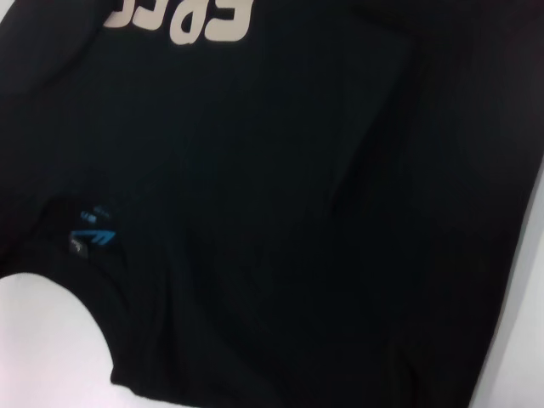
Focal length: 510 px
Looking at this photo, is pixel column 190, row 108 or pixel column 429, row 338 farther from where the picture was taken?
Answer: Pixel column 190, row 108
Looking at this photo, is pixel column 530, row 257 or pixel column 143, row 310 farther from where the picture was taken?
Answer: Pixel column 143, row 310
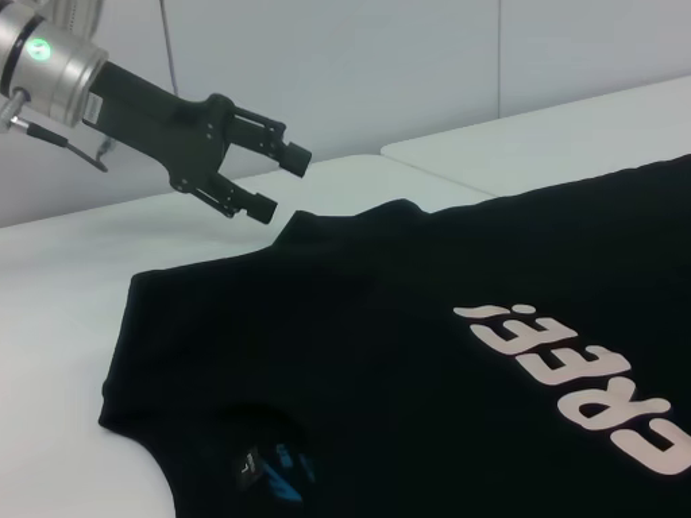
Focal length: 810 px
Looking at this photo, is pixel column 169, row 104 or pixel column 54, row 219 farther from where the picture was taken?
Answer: Pixel column 54, row 219
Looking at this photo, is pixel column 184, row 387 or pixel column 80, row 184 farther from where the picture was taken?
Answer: Pixel column 80, row 184
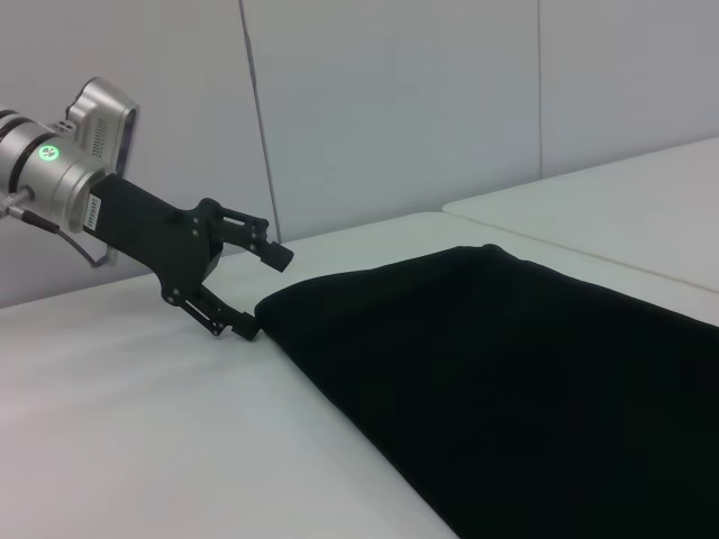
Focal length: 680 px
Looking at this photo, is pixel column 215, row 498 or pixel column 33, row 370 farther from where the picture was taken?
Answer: Pixel column 33, row 370
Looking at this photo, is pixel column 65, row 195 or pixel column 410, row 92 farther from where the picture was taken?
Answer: Pixel column 410, row 92
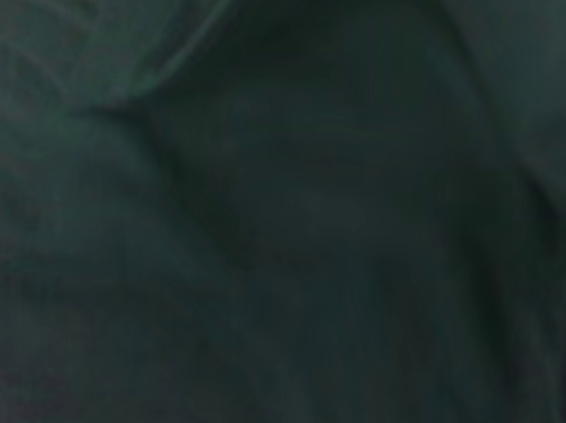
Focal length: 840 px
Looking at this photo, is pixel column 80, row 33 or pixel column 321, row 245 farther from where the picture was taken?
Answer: Pixel column 80, row 33
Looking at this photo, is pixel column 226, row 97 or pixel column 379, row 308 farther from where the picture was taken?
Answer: Pixel column 226, row 97
